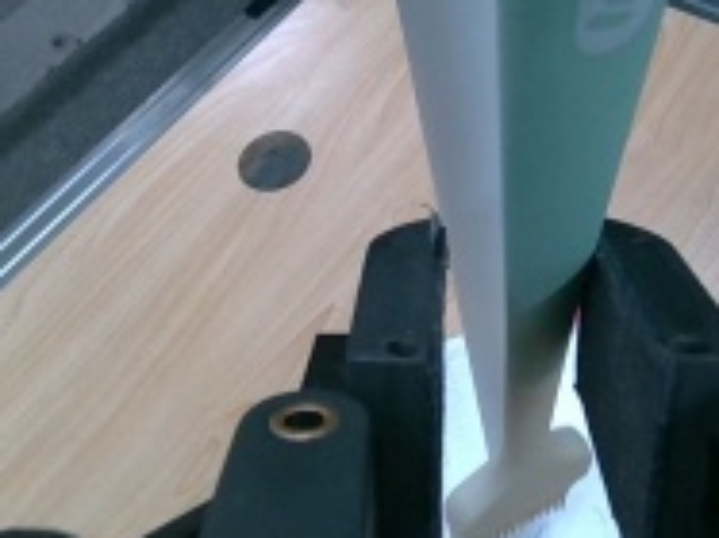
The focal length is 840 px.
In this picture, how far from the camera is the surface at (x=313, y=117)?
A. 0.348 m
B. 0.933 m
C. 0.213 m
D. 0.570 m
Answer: D.
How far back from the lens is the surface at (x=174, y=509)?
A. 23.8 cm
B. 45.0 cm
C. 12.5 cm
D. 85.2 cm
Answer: B.
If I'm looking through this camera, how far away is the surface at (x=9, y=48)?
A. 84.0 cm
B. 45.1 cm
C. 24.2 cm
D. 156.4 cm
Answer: D.
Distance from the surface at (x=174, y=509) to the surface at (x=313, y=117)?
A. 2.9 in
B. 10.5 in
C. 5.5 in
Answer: B.
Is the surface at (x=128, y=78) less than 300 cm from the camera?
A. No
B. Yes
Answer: B.
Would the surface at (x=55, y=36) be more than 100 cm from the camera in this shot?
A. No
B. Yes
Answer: B.
